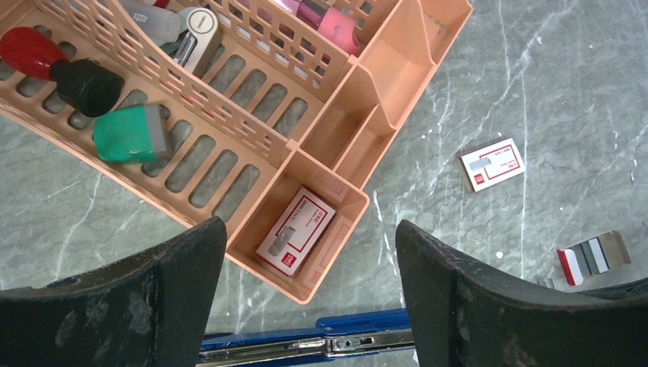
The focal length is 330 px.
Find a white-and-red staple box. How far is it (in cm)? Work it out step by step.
Location: (296, 232)
Edge pixels: (272, 266), (320, 199)
Apparent span = √((320 - 272)² + (266 - 199)²) = 82 px
Real span ≈ 6.9 cm
Depth = focal length × real span / apparent span = 330 × 6.9 / 82 = 27.8 cm
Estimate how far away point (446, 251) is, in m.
0.102
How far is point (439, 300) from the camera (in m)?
0.093
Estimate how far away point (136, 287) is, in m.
0.078
